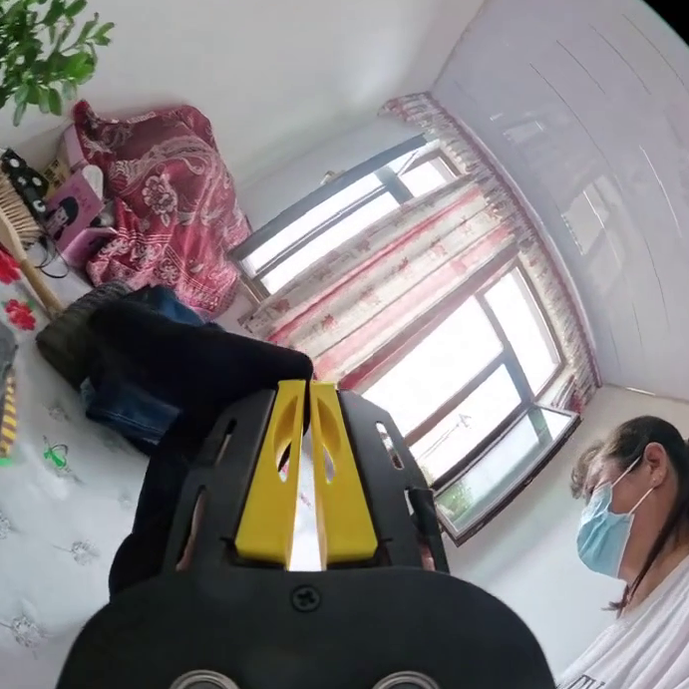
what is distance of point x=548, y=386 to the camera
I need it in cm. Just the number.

226

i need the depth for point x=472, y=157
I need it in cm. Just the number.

196

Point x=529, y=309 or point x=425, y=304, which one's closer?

point x=425, y=304

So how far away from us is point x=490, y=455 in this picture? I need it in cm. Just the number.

212

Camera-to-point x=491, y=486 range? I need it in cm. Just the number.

202

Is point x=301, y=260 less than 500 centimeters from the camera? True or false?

True

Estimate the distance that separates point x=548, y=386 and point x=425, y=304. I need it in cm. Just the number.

155

